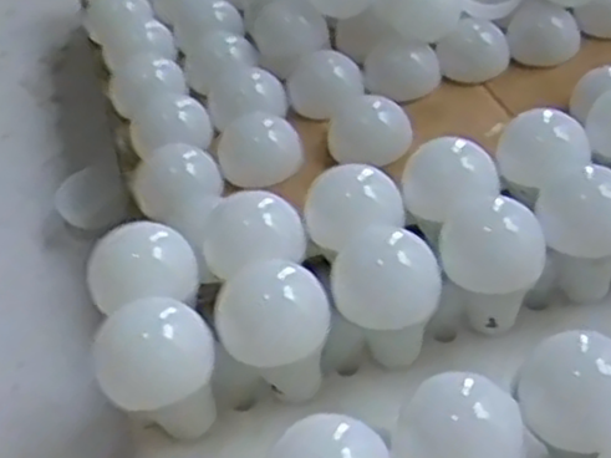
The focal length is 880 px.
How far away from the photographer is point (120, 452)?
25.68 inches

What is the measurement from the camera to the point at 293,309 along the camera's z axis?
524 mm

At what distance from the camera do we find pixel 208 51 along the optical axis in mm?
801

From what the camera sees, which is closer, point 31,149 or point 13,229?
point 13,229

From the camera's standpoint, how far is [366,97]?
0.720m

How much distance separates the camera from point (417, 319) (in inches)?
21.10

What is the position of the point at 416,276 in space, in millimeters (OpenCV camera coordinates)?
(67, 29, 534)

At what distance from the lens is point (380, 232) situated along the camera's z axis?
54.7 cm

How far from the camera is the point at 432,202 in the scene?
580mm

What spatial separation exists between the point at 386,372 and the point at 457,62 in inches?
12.62

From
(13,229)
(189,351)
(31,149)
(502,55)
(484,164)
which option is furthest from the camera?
(31,149)

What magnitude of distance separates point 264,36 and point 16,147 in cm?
31.0

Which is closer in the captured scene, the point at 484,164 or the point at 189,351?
the point at 189,351

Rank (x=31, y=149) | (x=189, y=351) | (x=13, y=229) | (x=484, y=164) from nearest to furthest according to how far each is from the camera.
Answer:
1. (x=189, y=351)
2. (x=484, y=164)
3. (x=13, y=229)
4. (x=31, y=149)

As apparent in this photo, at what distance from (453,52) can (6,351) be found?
1.474 ft

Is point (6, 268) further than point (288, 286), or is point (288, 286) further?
point (6, 268)

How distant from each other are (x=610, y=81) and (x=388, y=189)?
24.0 centimetres

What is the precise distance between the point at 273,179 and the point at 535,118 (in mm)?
215

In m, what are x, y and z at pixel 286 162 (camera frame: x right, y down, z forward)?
(-0.014, -0.053, 0.703)

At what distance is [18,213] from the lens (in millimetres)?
868

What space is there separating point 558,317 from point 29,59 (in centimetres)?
71.0

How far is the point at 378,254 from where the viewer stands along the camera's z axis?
538 millimetres

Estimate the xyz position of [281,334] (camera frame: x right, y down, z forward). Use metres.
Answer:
(-0.013, 0.061, 0.520)
